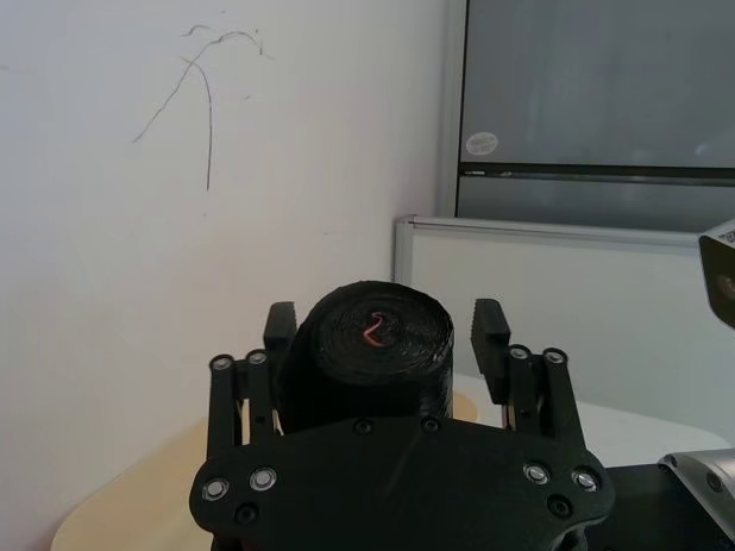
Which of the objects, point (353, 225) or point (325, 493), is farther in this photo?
point (353, 225)

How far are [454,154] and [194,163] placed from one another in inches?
28.66

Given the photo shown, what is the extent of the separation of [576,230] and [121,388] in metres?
0.640

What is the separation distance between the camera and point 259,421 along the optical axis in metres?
0.144

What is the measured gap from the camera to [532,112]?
94.2cm

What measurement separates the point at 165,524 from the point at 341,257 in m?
0.373

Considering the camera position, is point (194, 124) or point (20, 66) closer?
point (20, 66)

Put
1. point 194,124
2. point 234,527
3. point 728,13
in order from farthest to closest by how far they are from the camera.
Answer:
point 728,13
point 194,124
point 234,527

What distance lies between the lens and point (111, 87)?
11.99 inches

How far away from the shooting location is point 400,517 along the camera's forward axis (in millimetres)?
102

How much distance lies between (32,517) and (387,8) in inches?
26.87

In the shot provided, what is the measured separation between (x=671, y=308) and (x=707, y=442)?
19.1 cm

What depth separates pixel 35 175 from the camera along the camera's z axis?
27.7 centimetres

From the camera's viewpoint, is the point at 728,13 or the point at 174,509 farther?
the point at 728,13

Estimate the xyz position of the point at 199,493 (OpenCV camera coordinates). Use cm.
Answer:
(-4.0, 5.1, 11.0)

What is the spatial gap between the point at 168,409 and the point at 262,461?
36.9 cm

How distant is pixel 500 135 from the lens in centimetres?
97.5

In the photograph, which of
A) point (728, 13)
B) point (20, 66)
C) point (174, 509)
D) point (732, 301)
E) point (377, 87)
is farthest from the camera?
point (728, 13)

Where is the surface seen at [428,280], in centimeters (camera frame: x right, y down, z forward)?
(10.8, 0.8, 82.4)

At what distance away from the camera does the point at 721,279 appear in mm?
185

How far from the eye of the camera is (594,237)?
2.316ft

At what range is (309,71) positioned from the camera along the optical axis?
0.502 meters

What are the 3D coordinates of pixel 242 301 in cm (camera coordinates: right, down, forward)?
(-12.9, 2.7, 48.3)
